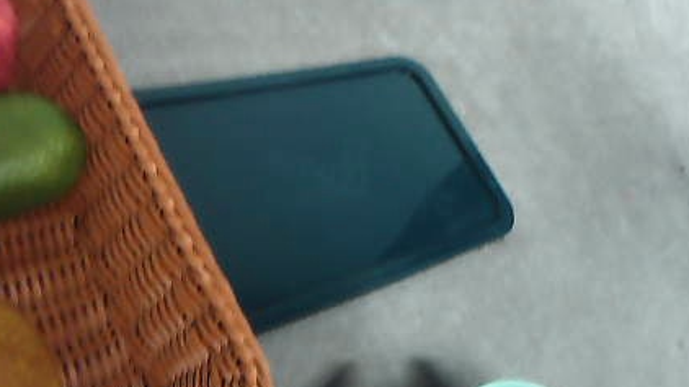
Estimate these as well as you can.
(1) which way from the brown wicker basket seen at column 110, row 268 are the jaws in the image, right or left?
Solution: right
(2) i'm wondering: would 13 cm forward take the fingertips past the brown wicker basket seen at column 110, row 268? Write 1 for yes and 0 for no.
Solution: 0
